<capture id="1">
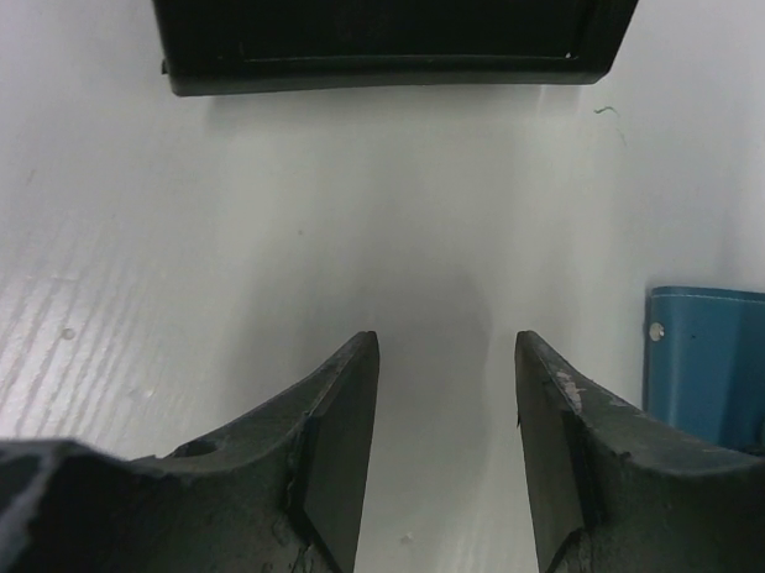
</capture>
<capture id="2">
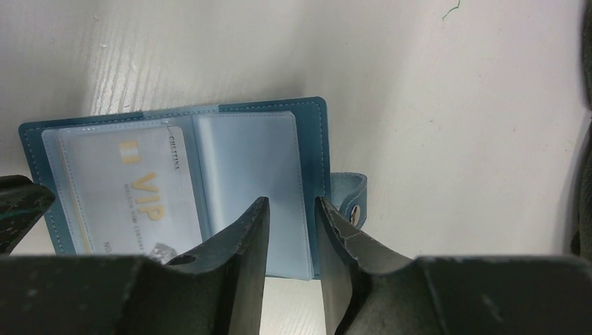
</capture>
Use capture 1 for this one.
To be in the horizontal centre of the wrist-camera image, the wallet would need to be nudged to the left.
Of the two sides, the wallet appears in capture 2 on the left.
